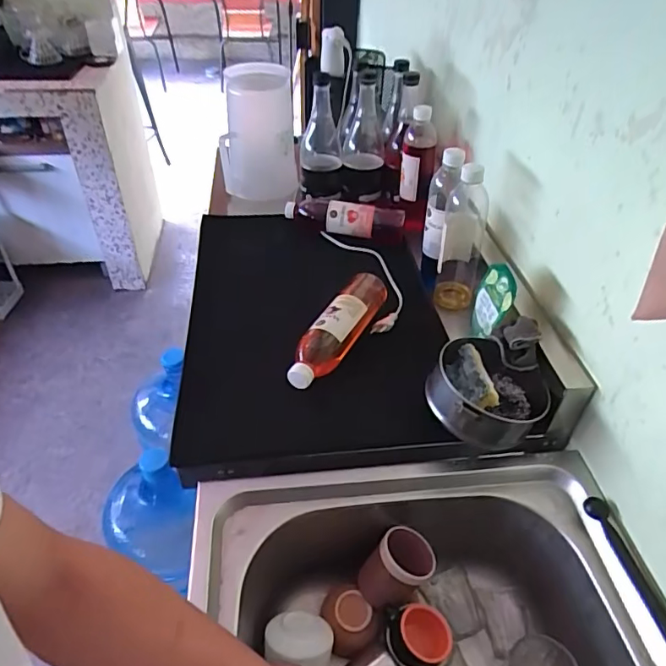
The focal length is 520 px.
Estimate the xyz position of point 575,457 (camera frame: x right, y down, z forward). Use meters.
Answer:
(0.314, 0.161, 0.670)

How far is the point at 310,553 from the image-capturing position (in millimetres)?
645

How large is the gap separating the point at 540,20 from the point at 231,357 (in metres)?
0.702

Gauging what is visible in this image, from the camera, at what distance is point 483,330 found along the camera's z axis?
0.727m

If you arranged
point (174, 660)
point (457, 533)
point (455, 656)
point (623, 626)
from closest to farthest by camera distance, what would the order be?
point (174, 660) → point (623, 626) → point (455, 656) → point (457, 533)

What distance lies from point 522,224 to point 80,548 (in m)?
0.687

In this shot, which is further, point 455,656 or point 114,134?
point 114,134

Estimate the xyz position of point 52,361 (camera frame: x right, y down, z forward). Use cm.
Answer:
(-97.9, 9.9, 181.0)

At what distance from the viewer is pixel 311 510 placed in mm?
613

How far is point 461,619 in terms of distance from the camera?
26.93 inches

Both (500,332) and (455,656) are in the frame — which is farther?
(500,332)

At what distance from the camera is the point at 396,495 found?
2.081 ft

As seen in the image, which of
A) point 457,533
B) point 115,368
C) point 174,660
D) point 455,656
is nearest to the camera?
point 174,660

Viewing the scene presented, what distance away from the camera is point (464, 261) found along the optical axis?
0.855 meters

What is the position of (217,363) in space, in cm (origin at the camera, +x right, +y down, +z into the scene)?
(-20.2, 5.4, 90.5)

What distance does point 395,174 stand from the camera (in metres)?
1.030

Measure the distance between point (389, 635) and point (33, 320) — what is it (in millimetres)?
1766

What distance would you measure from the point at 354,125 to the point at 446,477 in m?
0.690

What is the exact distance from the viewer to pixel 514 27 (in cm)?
78.0

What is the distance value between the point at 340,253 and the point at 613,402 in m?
0.520

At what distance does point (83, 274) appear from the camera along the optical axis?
2.012m

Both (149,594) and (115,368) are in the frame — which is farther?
(115,368)

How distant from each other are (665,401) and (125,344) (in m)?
1.696
